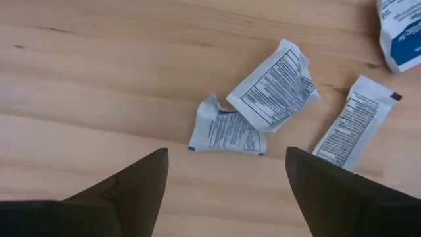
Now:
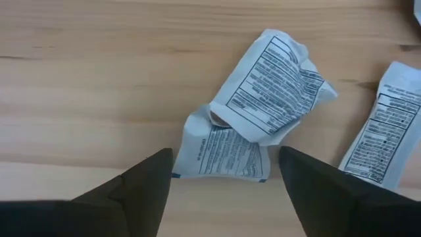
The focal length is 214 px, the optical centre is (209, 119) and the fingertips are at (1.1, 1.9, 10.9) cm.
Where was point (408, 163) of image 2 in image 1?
[363, 153]
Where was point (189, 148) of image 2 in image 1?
[201, 127]
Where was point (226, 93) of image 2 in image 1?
[242, 89]
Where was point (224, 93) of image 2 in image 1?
[241, 88]
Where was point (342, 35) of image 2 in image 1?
[327, 49]
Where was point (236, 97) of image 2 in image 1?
[250, 93]
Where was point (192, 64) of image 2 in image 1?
[211, 57]
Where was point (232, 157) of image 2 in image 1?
[235, 135]
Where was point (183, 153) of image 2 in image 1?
[196, 132]
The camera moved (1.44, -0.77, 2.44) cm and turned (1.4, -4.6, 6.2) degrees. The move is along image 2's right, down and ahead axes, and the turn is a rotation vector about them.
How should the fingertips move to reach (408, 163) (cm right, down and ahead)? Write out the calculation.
In image 1: (363, 153)
Lens distortion: small
With the camera's turn undone = (363, 153) rotated by (-1.4, 4.6, -6.2) degrees = (395, 142)
Disparity in y = 142 - 163 = -21 px
Pixels from centre = 142 - 119 = 23 px
Depth = (focal length × move down - pixels from centre × move ahead) / disparity = (214 × (-0.77) - 23 × 2.44) / (-21) = (-164.78 - 56.12) / (-21) = -220.9 / (-21) = 10.5 cm
Right of the camera = (x - centre x) × depth / focal length = (408 - 209) × 10.5 / 214 = 9.8 cm
Down from the camera = (y - centre y) × depth / focal length = (163 - 119) × 10.5 / 214 = 2.2 cm
Offset = (right, down, depth) - fingertips = (9.8, 2.2, 10.5) - (1.1, 1.9, 10.9) = (8.7, 0.3, -0.4) cm
Between the fingers? no
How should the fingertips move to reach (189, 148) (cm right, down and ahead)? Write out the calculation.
In image 1: (201, 127)
Lens distortion: small
With the camera's turn undone = (201, 127) rotated by (-1.4, 4.6, -6.2) degrees = (219, 132)
Disparity in x = 219 - 189 = 30 px
Pixels from centre = 219 - 209 = 10 px
Depth = (focal length × move right - pixels from centre × move ahead) / disparity = (214 × 1.44 - 10 × 2.44) / 30 = (308.16 - 24.4) / 30 = 283.76 / 30 = 9.5 cm
Right of the camera = (x - centre x) × depth / focal length = (189 - 209) × 9.5 / 214 = -0.9 cm
Down from the camera = (y - centre y) × depth / focal length = (148 - 119) × 9.5 / 214 = 1.3 cm
Offset = (right, down, depth) - fingertips = (-0.9, 1.3, 9.5) - (1.1, 1.9, 10.9) = (-2.0, -0.6, -1.4) cm
Between the fingers? maybe
